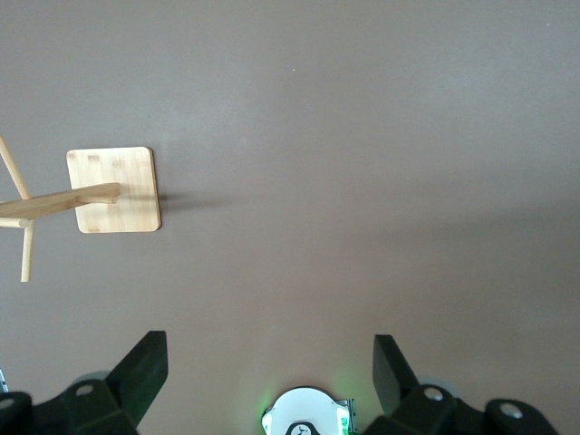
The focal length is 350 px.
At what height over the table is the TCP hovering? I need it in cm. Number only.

50.8

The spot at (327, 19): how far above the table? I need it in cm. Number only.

0.0

